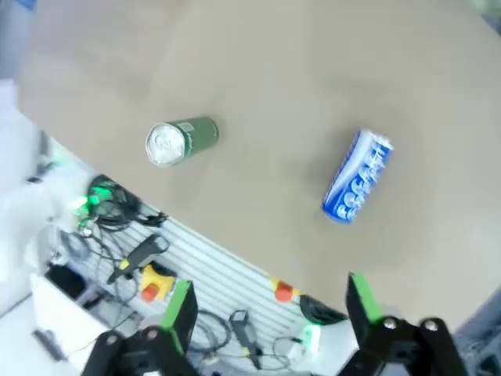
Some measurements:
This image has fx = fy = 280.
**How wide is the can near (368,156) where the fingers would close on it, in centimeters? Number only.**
5.1

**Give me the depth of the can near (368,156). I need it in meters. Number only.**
0.342

